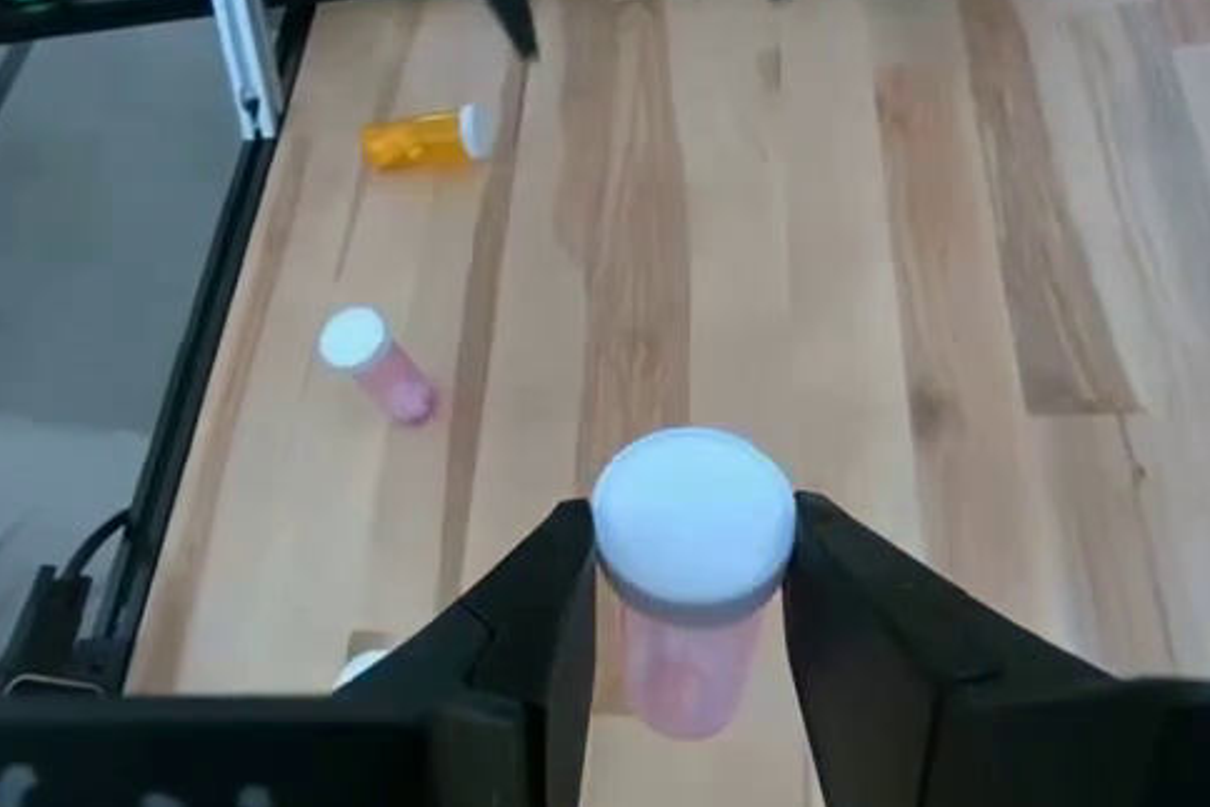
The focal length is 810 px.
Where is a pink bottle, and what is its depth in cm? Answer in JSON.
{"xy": [683, 598], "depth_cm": 9.6}
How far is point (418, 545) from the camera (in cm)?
33.5
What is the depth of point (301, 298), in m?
0.403
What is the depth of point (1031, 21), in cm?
39.2
